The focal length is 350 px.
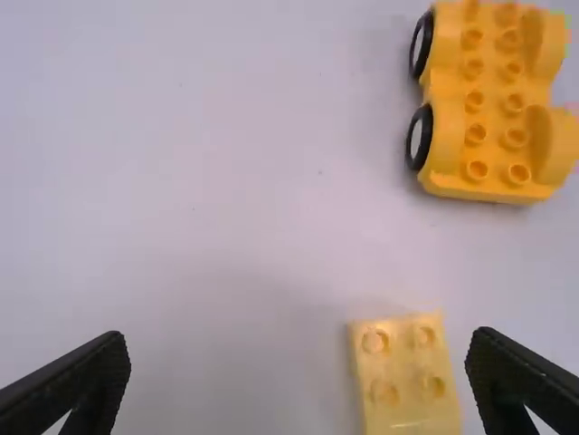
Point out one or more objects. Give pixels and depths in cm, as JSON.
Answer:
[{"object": "yellow brick", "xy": [405, 372], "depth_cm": 11.9}]

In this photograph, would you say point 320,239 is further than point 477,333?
Yes

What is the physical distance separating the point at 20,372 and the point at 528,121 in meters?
0.228

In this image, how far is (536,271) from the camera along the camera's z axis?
0.150 m

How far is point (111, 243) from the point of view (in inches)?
6.02

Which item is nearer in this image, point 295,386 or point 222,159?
point 295,386

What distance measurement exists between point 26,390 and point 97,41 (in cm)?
17.7

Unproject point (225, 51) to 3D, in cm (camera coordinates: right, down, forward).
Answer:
(-3.6, -8.5, 17.7)

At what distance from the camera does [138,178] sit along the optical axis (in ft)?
0.526

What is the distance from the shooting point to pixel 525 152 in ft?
0.457

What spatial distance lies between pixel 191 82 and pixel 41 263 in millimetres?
107

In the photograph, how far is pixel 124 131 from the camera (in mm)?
166

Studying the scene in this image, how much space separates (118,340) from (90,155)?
10.8cm

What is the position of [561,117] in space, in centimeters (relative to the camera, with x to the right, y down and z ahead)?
(9.9, -3.9, 13.1)

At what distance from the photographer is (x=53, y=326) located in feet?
0.474

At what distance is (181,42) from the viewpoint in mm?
178

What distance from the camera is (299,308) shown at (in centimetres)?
14.6

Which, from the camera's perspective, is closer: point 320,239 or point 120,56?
point 320,239
